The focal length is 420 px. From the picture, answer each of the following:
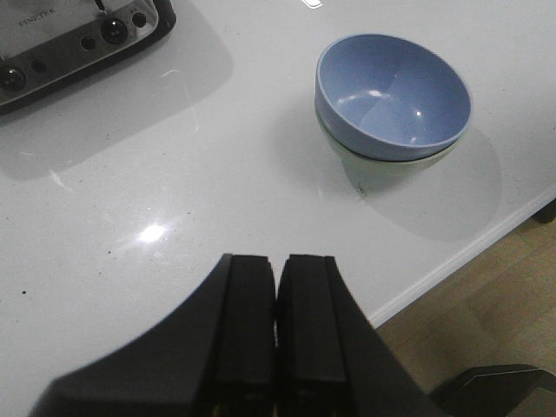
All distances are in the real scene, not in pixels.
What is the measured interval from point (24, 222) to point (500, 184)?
0.445 metres

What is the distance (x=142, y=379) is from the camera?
0.215 feet

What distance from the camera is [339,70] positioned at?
0.395 meters

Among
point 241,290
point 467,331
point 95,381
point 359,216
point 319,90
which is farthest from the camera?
point 467,331

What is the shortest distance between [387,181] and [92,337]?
0.946 feet

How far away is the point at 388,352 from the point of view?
7.9 cm

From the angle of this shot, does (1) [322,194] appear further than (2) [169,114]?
No

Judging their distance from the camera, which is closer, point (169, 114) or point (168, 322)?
point (168, 322)

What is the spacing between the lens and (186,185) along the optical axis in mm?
415

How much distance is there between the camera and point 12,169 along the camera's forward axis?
445mm

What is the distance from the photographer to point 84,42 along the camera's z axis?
456 millimetres

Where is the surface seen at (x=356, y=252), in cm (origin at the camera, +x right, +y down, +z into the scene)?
(6.7, 5.4, 36.5)

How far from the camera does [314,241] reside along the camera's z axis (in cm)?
37.4

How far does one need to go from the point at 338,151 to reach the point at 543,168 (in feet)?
0.629

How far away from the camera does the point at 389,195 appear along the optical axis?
15.37 inches

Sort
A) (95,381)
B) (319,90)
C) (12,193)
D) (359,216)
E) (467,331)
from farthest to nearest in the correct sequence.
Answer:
(467,331)
(12,193)
(359,216)
(319,90)
(95,381)

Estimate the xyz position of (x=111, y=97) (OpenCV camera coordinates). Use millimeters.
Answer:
(-188, -103, 483)

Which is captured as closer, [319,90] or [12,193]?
[319,90]

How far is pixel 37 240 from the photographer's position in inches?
15.77

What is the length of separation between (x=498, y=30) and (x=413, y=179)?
0.725 ft

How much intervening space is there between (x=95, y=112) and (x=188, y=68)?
0.115 m

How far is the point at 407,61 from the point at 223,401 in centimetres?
38.8

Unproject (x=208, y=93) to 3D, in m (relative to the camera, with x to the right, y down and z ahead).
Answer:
(-0.078, -0.106, 0.474)
